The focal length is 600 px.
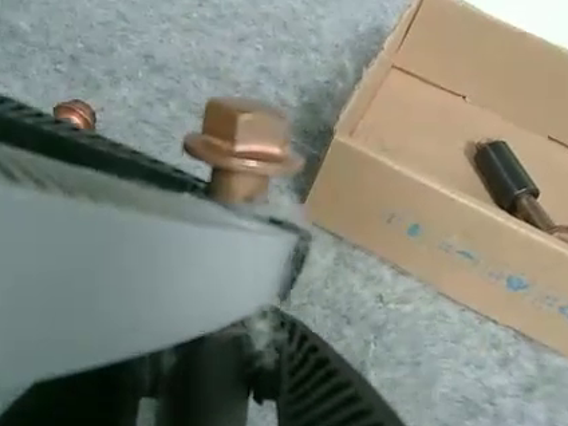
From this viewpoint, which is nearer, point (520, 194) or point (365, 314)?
point (365, 314)

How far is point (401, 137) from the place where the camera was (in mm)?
333

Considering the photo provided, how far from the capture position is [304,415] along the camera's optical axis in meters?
0.10

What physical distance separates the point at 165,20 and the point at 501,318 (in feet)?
0.78

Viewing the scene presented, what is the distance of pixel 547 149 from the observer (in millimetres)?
359

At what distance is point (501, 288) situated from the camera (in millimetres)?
256

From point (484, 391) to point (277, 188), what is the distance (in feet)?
0.40

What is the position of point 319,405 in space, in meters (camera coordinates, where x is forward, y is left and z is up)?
(0.098, -0.006, -0.031)

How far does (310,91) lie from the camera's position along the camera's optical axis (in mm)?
341

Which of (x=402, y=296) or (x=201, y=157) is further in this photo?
(x=402, y=296)

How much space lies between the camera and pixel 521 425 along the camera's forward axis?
0.773 feet

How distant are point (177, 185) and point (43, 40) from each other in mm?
225

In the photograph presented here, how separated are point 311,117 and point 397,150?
0.159ft

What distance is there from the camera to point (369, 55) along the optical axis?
1.249ft

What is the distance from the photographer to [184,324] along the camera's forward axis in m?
0.08

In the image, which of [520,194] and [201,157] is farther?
[520,194]

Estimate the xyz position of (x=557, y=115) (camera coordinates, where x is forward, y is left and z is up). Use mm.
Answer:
(354, -154, 55)
